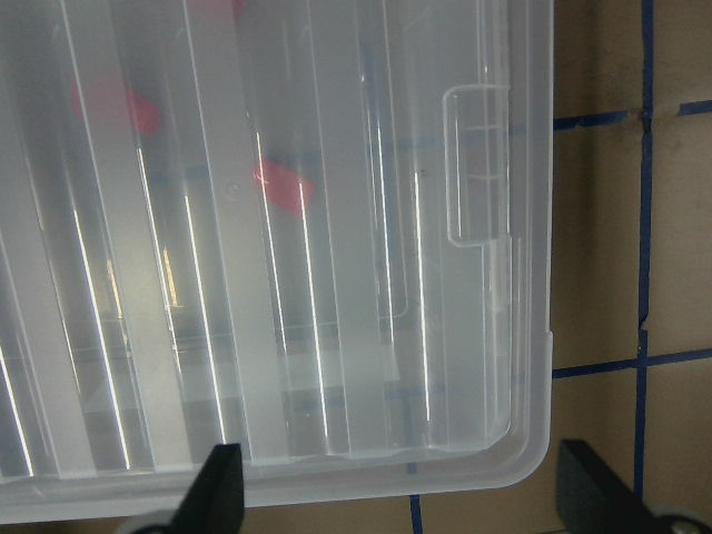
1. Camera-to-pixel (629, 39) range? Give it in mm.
433
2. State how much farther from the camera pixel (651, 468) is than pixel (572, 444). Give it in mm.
401
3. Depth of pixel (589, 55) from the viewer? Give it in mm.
435
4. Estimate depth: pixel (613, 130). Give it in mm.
451
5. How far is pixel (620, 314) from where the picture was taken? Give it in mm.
495
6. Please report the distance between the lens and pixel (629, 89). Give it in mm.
443
